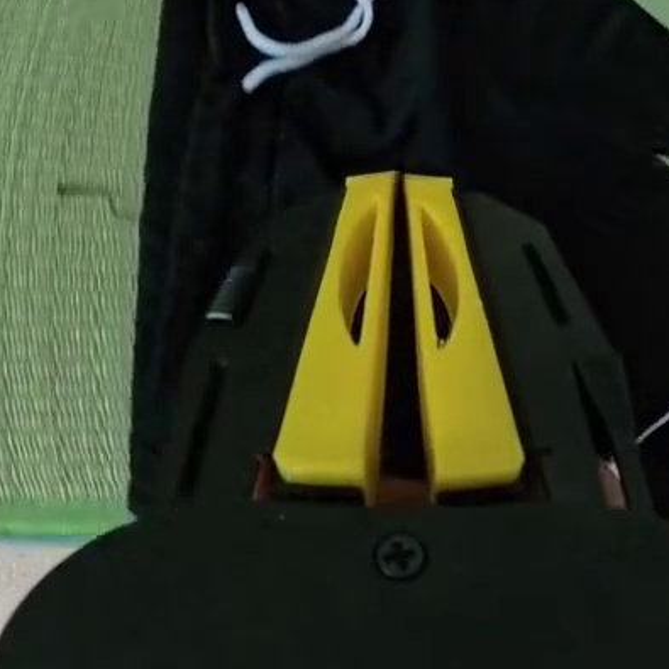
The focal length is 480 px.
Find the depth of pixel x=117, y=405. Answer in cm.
Around 22.7 centimetres

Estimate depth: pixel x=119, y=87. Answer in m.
Around 0.231 metres

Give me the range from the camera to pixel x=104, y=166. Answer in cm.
Around 22.8 centimetres

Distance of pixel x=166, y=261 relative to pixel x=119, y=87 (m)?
Around 0.106 metres

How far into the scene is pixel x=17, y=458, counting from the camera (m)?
Around 0.206 metres

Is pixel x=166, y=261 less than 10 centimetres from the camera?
No

